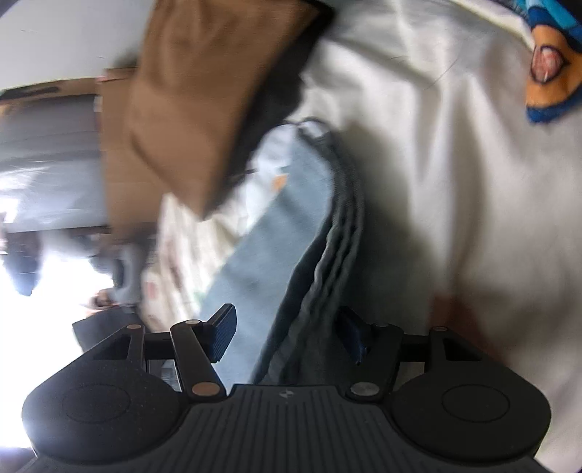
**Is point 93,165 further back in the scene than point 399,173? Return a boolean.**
True

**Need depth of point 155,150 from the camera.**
The depth is 0.279 m.

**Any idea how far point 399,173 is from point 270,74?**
roughly 0.135 m

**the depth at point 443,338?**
About 0.077 m from the camera.

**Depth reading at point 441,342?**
Roughly 0.075 m from the viewpoint.

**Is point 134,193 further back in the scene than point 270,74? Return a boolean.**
True

